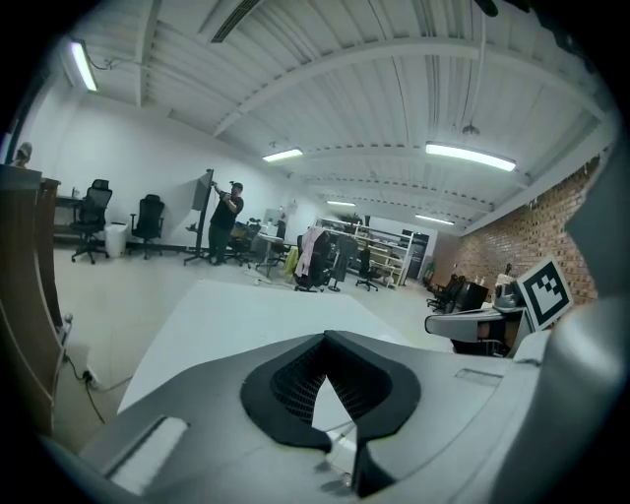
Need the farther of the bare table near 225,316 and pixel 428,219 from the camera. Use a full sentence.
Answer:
Of the bare table near 225,316 and pixel 428,219, the one sitting further away is pixel 428,219.
